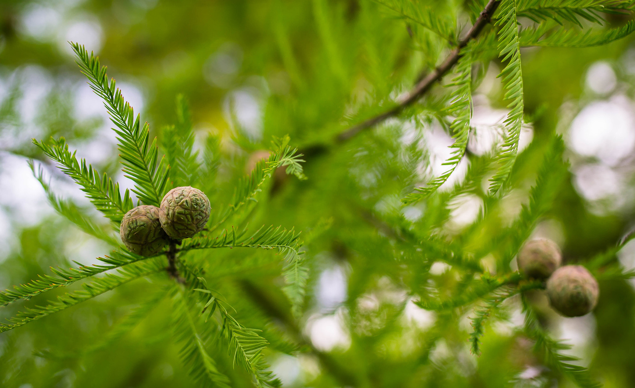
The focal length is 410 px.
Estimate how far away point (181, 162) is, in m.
0.24
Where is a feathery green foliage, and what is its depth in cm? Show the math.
Location: (127, 133)
Edges: (77, 43), (160, 202)
Size in pixels = √((160 − 77)² + (202 − 43)²) = 179 px
True size ≈ 8.4 cm
Distance from the camera = focal length × true size / size in pixels = 410 × 8.4 / 179 = 19.2 cm
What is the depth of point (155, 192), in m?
0.21
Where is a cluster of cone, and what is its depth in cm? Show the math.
Location: (165, 221)
Edges: (123, 241), (209, 200)
Size in pixels = √((209 − 123)² + (241 − 200)²) = 95 px
True size ≈ 4.6 cm
Distance from the camera = focal length × true size / size in pixels = 410 × 4.6 / 95 = 19.9 cm
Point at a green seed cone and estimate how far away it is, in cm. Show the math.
Location: (184, 212)
Edges: (168, 235), (199, 190)
Size in pixels = √((199 − 168)² + (235 − 190)²) = 55 px
True size ≈ 2.6 cm
Distance from the camera = focal length × true size / size in pixels = 410 × 2.6 / 55 = 19.4 cm
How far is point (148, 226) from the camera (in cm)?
20.0
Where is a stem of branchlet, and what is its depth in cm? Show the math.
Location: (173, 261)
Edges: (170, 240), (177, 281)
Size in pixels = √((177 − 170)² + (281 − 240)²) = 42 px
True size ≈ 2.3 cm
Distance from the camera = focal length × true size / size in pixels = 410 × 2.3 / 42 = 22.5 cm
